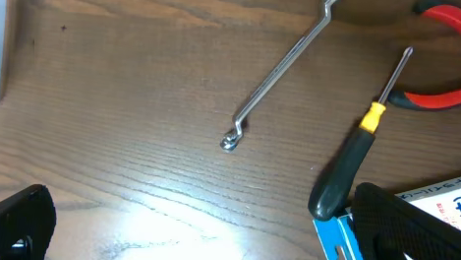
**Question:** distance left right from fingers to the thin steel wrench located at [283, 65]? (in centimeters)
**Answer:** I'd say 7.2 cm right.

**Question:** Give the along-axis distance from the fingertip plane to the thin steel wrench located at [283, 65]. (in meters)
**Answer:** Roughly 0.183 m ahead of the tips.

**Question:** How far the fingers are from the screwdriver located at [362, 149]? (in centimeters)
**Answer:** I estimate 19.1 cm.

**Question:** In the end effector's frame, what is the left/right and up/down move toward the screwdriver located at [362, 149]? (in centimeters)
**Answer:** Shift 12.4 cm right and 6.6 cm down.

